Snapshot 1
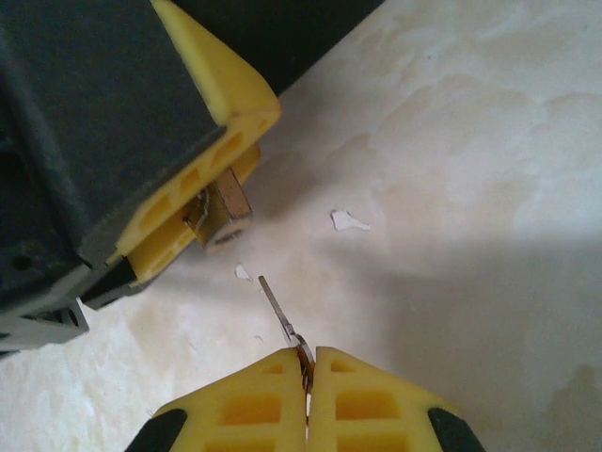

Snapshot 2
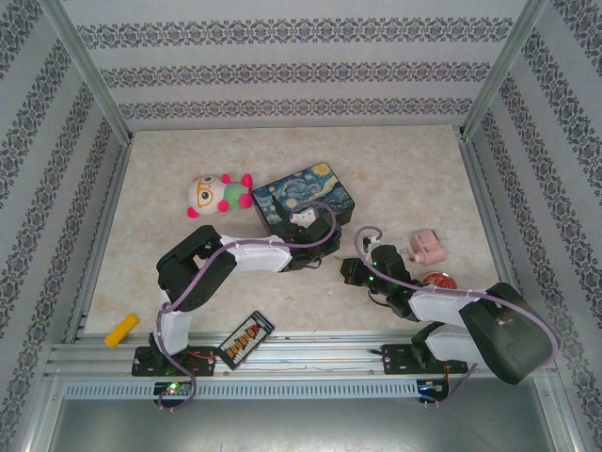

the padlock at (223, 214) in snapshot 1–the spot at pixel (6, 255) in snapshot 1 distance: 2.1 inches
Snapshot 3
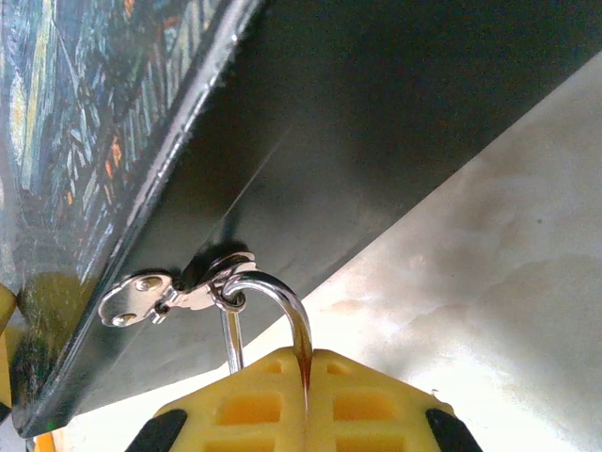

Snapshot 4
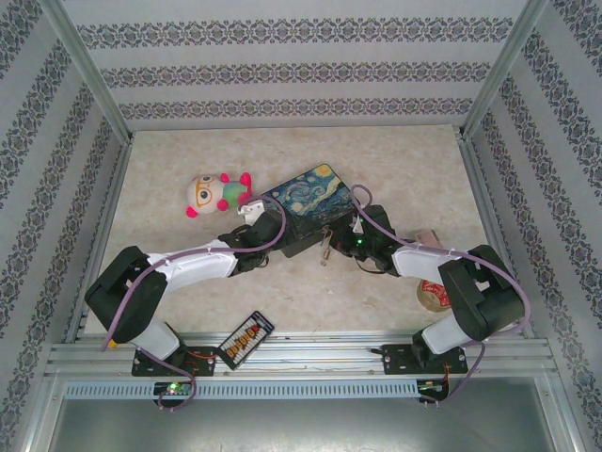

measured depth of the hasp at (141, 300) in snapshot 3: 3.1 inches
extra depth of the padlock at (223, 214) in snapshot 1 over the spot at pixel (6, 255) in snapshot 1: 1.7 inches
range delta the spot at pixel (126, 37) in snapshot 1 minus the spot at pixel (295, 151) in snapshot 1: -2.9 inches
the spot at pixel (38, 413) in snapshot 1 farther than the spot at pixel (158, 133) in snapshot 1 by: 7.3 inches
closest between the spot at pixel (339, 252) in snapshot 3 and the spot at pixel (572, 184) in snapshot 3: the spot at pixel (572, 184) in snapshot 3
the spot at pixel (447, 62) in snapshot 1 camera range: 4.5 inches
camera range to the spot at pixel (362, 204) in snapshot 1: 4.8 inches
